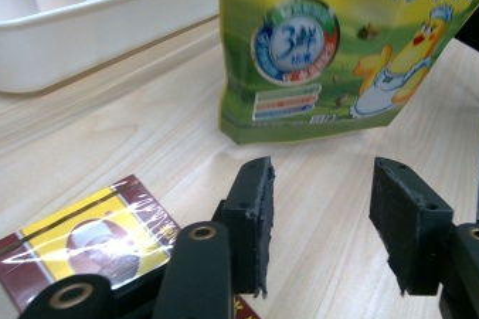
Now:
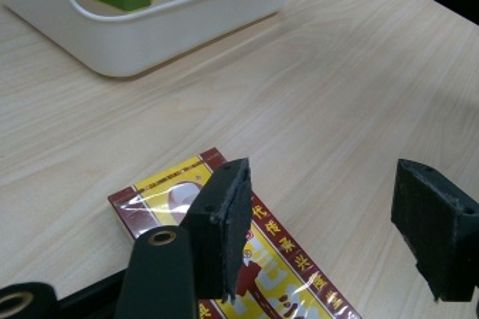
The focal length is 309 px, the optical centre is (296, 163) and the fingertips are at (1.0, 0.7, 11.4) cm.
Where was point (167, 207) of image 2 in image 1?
[66, 253]
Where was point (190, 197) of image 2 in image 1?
[98, 238]
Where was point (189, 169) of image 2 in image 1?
[98, 203]
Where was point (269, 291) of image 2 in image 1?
out of view
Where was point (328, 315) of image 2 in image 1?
out of view
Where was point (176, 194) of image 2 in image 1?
[77, 237]
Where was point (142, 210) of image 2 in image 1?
[29, 262]
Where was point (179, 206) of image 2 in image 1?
[81, 250]
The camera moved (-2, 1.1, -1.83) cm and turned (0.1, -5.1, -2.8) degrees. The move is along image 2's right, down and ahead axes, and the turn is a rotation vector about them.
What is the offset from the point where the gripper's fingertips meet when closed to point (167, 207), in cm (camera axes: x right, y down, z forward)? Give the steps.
Same point in image 1: (66, 253)
Lens distortion: small
Corrected for the turn = (66, 253) rotated by (-0.1, 5.1, 2.8) degrees = (102, 238)
Shift in x = 102 - 167 = -65 px
Pixels from centre = 102 - 296 = -194 px
Depth = (focal length * move right - pixels from centre * move ahead) / shift = (309 * (-2) - (-194) * (-1.83)) / (-65) = (-618 - 355.02) / (-65) = -973.02 / (-65) = 15.0 cm
Right of the camera = (x - centre x) * depth / focal length = (167 - 296) * 15.0 / 309 = -6.3 cm
Down from the camera = (y - centre y) * depth / focal length = (207 - 163) * 15.0 / 309 = 2.1 cm
From the fingertips = (right, down, depth) - fingertips = (-6.3, 2.1, 15.0) - (1.0, 0.7, 11.4) = (-7.3, 1.4, 3.6) cm
Between the fingers? no
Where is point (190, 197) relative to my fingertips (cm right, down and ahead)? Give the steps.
Same point in image 1: (98, 238)
Lens distortion: small
Corrected for the turn = (98, 238) rotated by (-0.1, 5.1, 2.8) degrees = (132, 226)
Shift in x = 132 - 190 = -58 px
Pixels from centre = 132 - 296 = -164 px
Depth = (focal length * move right - pixels from centre * move ahead) / shift = (309 * (-2) - (-164) * (-1.83)) / (-58) = (-618 - 300.12) / (-58) = -918.12 / (-58) = 15.8 cm
Right of the camera = (x - centre x) * depth / focal length = (190 - 296) * 15.8 / 309 = -5.4 cm
Down from the camera = (y - centre y) * depth / focal length = (197 - 163) * 15.8 / 309 = 1.7 cm
From the fingertips = (right, down, depth) - fingertips = (-5.4, 1.7, 15.8) - (1.0, 0.7, 11.4) = (-6.4, 1.0, 4.4) cm
Between the fingers? no
